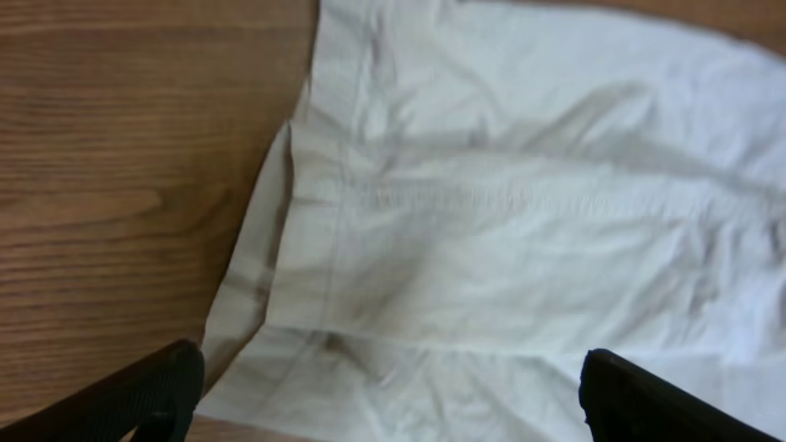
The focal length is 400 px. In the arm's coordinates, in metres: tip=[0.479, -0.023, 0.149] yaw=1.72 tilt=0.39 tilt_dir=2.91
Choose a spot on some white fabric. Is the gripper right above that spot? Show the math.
White fabric: pixel (536, 146)
Going straight down, the gripper lands at: (355, 254)
Offset right in the image ≈ 0.115 m
Offset up in the image ≈ 0.068 m
Image right, in the arm's axes = (cos(yaw), sin(yaw)) = (cos(1.72), sin(1.72)) = (-0.149, 0.989)
Image up, in the arm's axes = (-sin(yaw), cos(yaw)) = (-0.989, -0.149)
Move = offset right × image right + offset up × image up = 0.115 × (-0.149, 0.989) + 0.068 × (-0.989, -0.149) = (-0.084, 0.104) m
Goal = tip + move = (0.479, -0.023) + (-0.084, 0.104) = (0.395, 0.081) m
Distance to move = √((-0.084)² + 0.104²) = 0.134 m
Lined up (within 0.02 m)? 0.134 ≥ 0.02, so no
